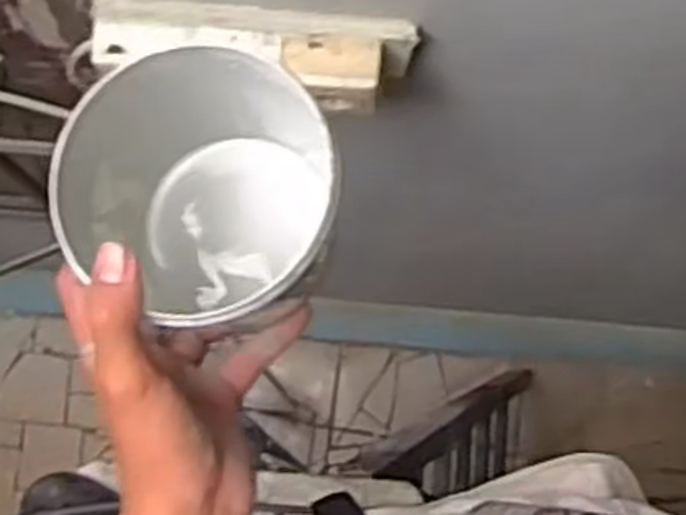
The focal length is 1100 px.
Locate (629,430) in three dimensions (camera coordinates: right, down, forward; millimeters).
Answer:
(720, 435, 2752)

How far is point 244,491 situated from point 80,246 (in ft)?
0.433

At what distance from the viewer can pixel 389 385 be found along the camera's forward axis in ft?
9.069

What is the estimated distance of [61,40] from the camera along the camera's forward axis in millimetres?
1147

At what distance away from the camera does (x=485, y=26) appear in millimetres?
1007

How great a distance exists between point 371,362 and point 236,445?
7.365ft

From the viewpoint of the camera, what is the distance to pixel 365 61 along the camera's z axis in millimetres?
1008

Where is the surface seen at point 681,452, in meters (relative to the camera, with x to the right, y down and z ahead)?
(0.846, 0.486, 2.735)

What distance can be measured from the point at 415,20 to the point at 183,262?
500 mm

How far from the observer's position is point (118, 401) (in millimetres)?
457

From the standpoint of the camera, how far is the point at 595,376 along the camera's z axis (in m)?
2.771

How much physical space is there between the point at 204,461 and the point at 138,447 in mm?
31

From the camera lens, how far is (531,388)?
9.123ft

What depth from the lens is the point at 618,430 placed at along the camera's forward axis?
2755mm

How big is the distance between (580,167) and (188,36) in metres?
0.927

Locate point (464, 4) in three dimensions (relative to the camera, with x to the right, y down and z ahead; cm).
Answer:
(10.7, -22.3, 97.4)

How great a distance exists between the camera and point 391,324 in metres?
2.705
